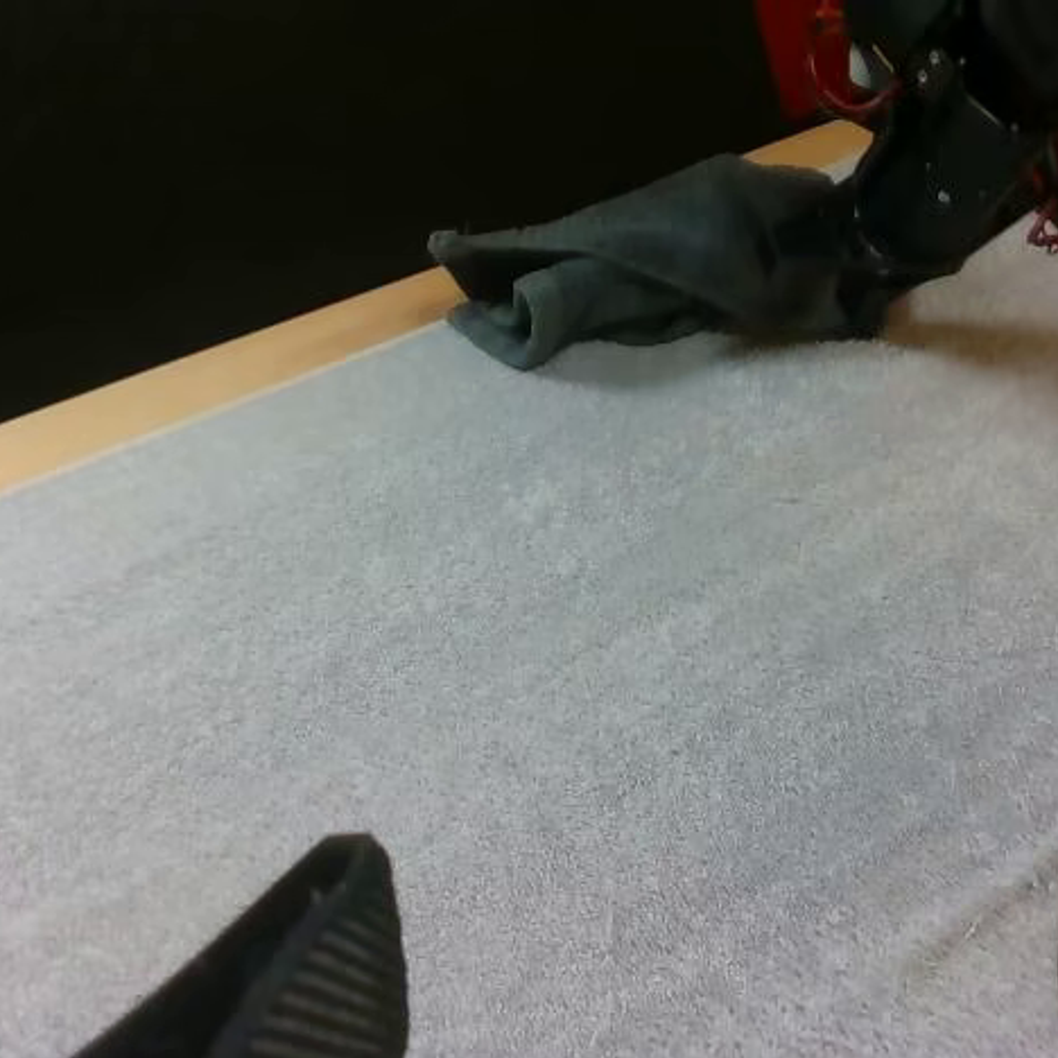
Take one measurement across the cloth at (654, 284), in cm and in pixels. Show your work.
Real size ≈ 7.7 cm
Opposite edges: (645, 189), (661, 342)
Size in the image = sqrt((661 - 645)^2 + (342 - 189)^2) = 154 px
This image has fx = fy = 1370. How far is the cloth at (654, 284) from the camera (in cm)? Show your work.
Depth = focal length * real size / size in the image = 1370 * 7.7 / 154 = 68.5 cm
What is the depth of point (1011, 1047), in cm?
44.1
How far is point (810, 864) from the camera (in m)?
0.490
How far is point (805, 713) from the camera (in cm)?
54.2
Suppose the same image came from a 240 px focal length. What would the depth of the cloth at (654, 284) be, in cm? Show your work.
Depth = focal length * real size / size in the image = 240 * 7.7 / 154 = 12.0 cm
